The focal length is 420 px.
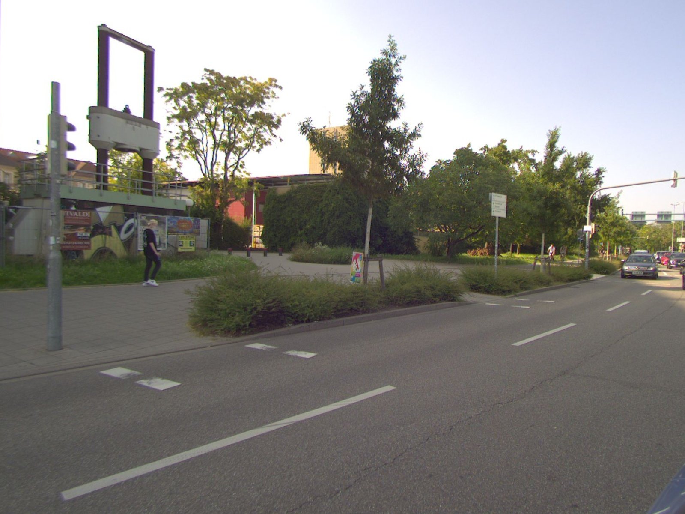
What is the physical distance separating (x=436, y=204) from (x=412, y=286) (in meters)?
18.2

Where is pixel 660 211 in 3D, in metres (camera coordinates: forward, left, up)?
(61.45, -47.40, 6.48)

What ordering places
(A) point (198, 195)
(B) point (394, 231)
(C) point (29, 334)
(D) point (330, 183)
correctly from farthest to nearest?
(A) point (198, 195) → (B) point (394, 231) → (D) point (330, 183) → (C) point (29, 334)

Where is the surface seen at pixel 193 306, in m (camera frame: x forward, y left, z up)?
(7.59, 2.60, -0.83)

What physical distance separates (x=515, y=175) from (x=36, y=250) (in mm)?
26536

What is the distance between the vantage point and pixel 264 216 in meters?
37.9

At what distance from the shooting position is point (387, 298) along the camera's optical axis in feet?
33.4

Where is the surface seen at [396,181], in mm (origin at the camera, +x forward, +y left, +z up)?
(10092, -1290, 1740)

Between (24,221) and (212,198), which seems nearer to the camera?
(24,221)

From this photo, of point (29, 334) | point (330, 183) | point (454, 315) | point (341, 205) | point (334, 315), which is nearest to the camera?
point (29, 334)

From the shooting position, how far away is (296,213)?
36402 millimetres

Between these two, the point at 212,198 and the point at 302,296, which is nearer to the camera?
the point at 302,296

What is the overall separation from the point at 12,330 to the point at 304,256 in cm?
1770

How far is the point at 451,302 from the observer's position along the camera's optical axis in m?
11.1

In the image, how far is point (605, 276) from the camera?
24.4 metres

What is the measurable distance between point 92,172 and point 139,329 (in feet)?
41.6

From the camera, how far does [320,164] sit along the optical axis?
917cm

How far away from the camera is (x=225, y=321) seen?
7.04 metres

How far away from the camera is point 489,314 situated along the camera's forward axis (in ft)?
31.7

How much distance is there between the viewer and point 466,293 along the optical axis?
43.8 feet

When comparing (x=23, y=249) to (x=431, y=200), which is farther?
(x=431, y=200)

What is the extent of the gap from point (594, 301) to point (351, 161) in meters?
8.75

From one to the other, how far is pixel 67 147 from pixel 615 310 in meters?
12.0
